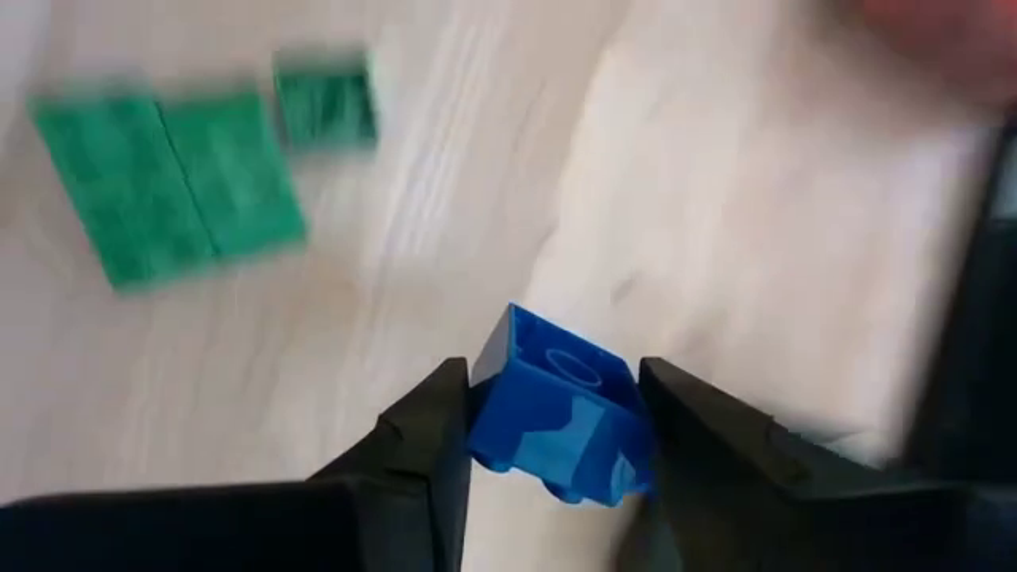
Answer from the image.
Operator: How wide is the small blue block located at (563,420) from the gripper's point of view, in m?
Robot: 0.036 m
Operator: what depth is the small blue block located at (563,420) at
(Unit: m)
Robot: 0.090 m
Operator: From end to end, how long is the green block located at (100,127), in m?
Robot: 0.060 m
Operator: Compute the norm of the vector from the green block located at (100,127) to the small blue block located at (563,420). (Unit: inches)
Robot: 6.7 in
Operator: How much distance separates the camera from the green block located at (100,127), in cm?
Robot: 15.8 cm
